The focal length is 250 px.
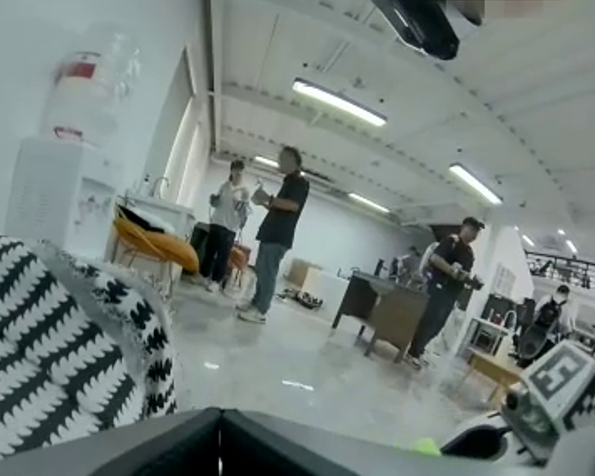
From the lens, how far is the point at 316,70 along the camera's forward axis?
2923 millimetres

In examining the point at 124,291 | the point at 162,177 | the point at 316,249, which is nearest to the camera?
the point at 124,291

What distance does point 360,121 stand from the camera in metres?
3.81

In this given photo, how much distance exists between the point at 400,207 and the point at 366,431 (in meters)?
5.15

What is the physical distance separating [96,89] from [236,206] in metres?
2.16

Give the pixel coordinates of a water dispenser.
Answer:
(72, 181)

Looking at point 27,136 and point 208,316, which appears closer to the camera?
point 27,136

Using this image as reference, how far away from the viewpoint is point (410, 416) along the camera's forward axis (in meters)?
1.35

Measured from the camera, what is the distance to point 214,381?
38.38 inches

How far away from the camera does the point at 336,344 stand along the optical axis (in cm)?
237.2

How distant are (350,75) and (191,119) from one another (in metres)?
2.15

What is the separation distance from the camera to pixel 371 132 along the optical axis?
4034 mm

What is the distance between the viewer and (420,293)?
242.2 centimetres

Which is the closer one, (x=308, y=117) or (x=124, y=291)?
(x=124, y=291)

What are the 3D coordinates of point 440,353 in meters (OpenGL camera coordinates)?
(2.495, -1.778, -3.967)

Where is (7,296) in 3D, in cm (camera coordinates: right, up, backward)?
(-48.3, -7.7, -24.0)

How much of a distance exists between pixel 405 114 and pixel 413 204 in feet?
8.62

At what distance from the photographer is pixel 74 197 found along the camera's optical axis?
0.58m
